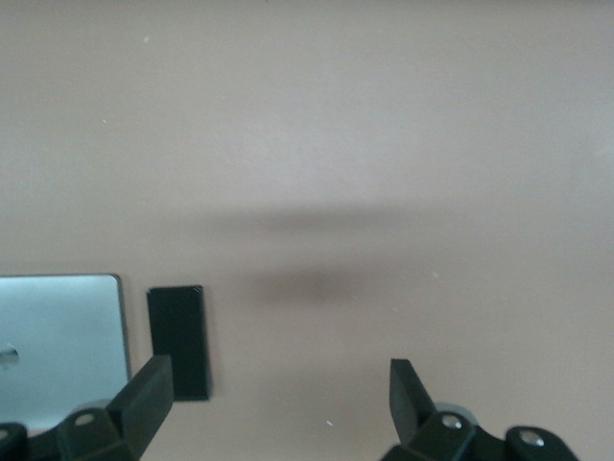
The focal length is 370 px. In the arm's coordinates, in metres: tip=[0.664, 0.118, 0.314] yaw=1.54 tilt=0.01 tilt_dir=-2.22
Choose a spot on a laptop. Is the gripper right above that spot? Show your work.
Laptop: pixel (62, 331)
Spot straight below the gripper: (301, 251)
Gap right in the image ≈ -0.313 m
Gap up in the image ≈ -0.101 m
Image right, in the arm's axes = (cos(yaw), sin(yaw)) = (cos(1.54), sin(1.54)) = (0.031, 1.000)
Image up, in the arm's axes = (-sin(yaw), cos(yaw)) = (-1.000, 0.031)
Move = gap right × image right + gap up × image up = -0.313 × (0.031, 1.000) + (-0.101) × (-1.000, 0.031) = (0.091, -0.316) m
Goal = tip + move = (0.664, 0.118) + (0.091, -0.316) = (0.755, -0.198) m
Distance to move = √(0.091² + (-0.316)²) = 0.329 m
Lined up (within 0.02 m)? 0.329 ≥ 0.02, so no
